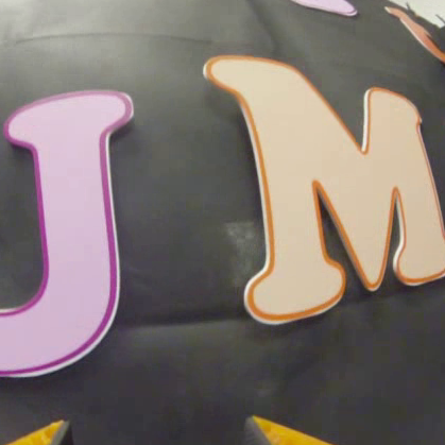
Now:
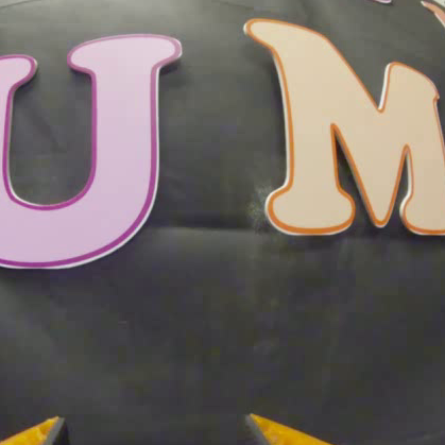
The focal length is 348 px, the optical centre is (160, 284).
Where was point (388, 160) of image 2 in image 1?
[377, 211]
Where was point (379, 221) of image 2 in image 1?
[372, 283]
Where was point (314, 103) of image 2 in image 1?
[290, 158]
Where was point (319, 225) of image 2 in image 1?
[307, 306]
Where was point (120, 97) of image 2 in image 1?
[66, 175]
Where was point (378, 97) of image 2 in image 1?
[360, 135]
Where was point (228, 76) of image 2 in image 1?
[190, 134]
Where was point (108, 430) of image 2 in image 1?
out of view
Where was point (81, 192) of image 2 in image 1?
[37, 295]
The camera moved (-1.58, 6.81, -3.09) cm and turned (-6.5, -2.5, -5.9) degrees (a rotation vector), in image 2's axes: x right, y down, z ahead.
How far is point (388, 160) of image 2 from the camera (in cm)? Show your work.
Same point in image 1: (377, 211)
Lens distortion: too large to triangulate
Depth by eye: about 31.9 cm
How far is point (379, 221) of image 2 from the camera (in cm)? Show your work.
Same point in image 1: (372, 283)
Lens distortion: too large to triangulate
Depth by eye: about 33.2 cm
